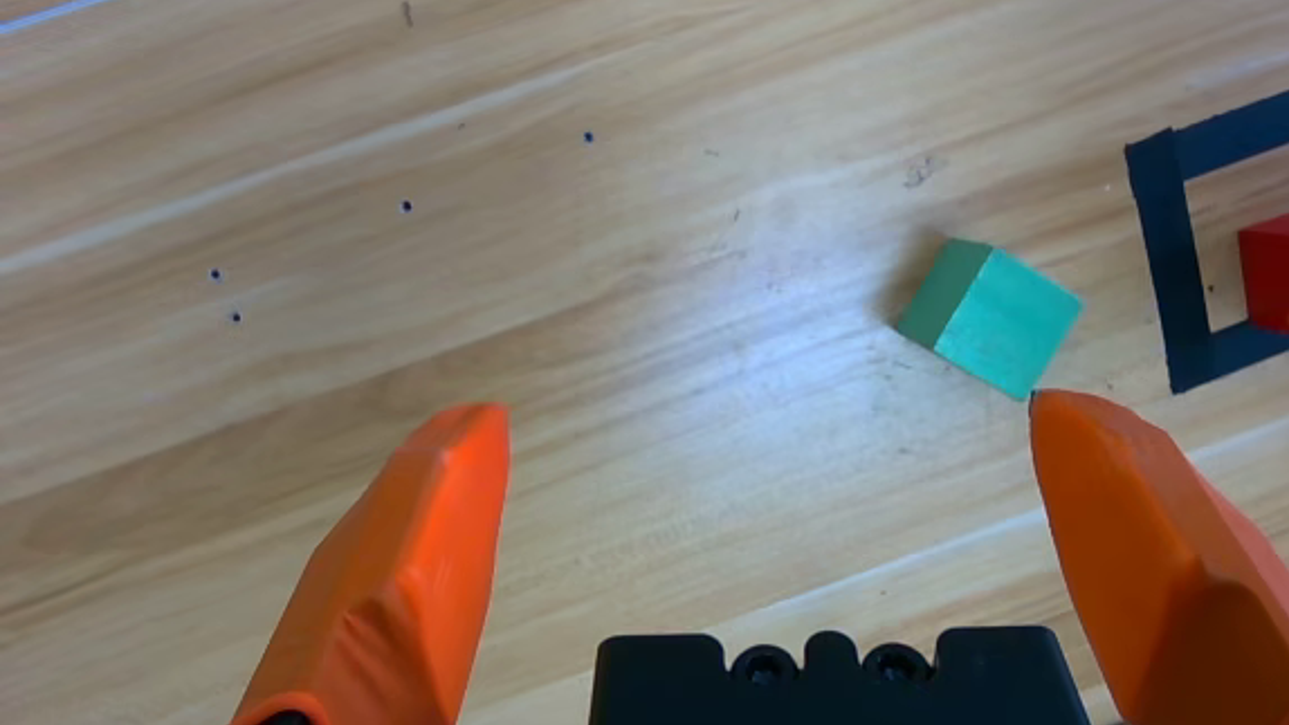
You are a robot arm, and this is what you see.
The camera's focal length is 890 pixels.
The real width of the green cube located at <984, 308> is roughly 2.0in.
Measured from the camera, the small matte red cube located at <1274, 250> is 12.9in away.
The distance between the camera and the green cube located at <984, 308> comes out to 11.6in.
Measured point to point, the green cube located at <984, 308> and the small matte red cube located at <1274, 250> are 4.9in apart.
